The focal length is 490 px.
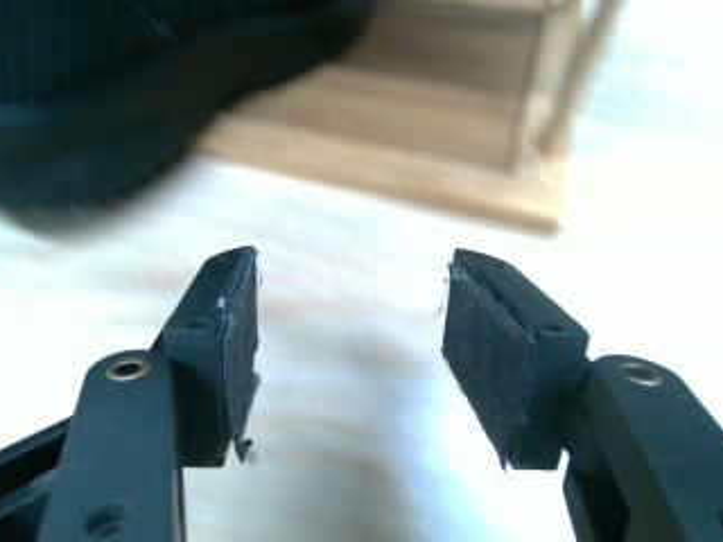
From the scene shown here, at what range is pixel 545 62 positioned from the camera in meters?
0.254

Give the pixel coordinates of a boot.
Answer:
(107,91)

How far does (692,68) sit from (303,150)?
20.5 cm

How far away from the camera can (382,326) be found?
164mm

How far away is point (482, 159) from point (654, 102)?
10.3cm

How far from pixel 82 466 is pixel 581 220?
0.627 feet

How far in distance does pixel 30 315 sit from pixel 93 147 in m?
0.063

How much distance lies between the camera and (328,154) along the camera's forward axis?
206 mm

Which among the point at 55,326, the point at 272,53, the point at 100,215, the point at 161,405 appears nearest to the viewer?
the point at 161,405

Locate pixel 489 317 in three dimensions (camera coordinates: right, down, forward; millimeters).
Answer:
(22, 8, 90)

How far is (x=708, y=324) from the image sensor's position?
173mm

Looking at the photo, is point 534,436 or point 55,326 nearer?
point 534,436

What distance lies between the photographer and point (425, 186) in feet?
0.638

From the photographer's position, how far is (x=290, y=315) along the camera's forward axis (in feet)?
0.539

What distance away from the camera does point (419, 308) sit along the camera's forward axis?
169 millimetres

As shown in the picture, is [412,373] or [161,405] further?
[412,373]

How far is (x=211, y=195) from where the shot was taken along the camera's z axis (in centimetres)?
19.6

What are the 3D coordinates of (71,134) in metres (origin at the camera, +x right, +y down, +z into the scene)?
(-0.099, -0.047, 0.158)
